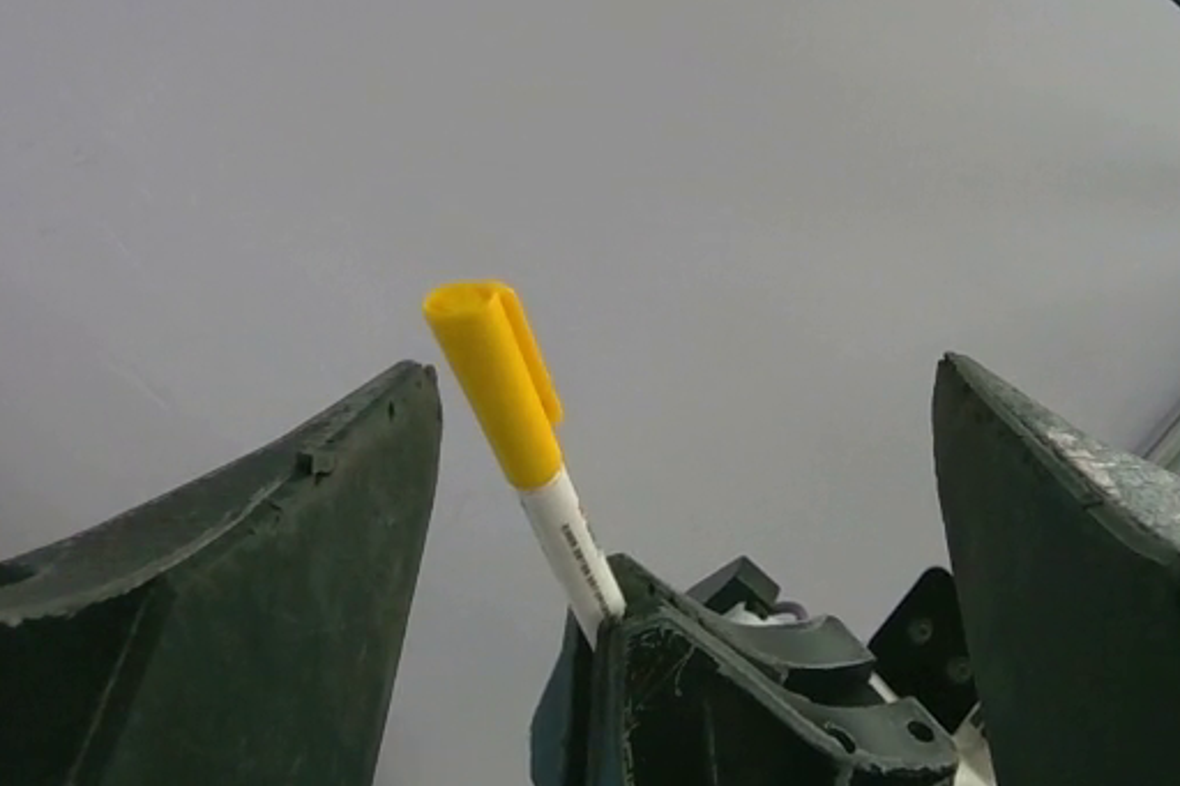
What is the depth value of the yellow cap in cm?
15.8 cm.
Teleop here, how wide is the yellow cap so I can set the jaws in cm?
1.4 cm.
